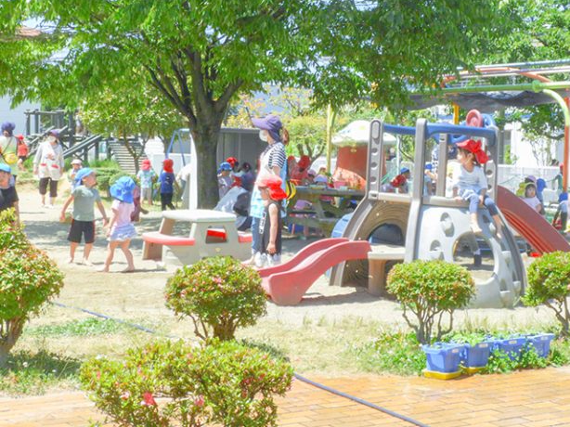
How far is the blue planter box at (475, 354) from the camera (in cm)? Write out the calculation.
Edge pixels: (464, 354), (490, 354)
True span ≈ 18.7 cm
Span in pixels = 490 - 464 = 26 px
Focal length ≈ 1030 px
Depth = focal length * true span / span in pixels = 1030 * 18.7 / 26 = 740.8 cm
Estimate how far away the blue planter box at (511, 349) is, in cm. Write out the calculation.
Edge pixels: (494, 347), (526, 341)
True span ≈ 24.2 cm
Span in pixels = sqrt((526 - 494)^2 + (347 - 341)^2) = 33 px
Depth = focal length * true span / span in pixels = 1030 * 24.2 / 33 = 755.3 cm
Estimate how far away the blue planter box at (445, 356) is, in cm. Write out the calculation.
Edge pixels: (425, 357), (462, 357)
True span ≈ 26.1 cm
Span in pixels = 462 - 425 = 37 px
Depth = focal length * true span / span in pixels = 1030 * 26.1 / 37 = 726.6 cm
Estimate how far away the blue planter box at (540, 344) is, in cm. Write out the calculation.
Edge pixels: (526, 338), (554, 338)
True span ≈ 20.9 cm
Span in pixels = 554 - 526 = 28 px
Depth = focal length * true span / span in pixels = 1030 * 20.9 / 28 = 768.8 cm
